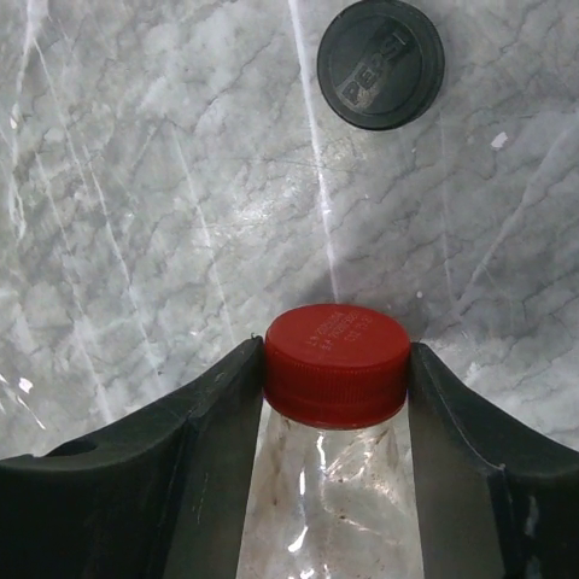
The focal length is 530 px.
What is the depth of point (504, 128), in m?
0.131
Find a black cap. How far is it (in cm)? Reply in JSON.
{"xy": [379, 51], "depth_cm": 12.0}
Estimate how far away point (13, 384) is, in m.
0.212
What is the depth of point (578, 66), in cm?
12.2
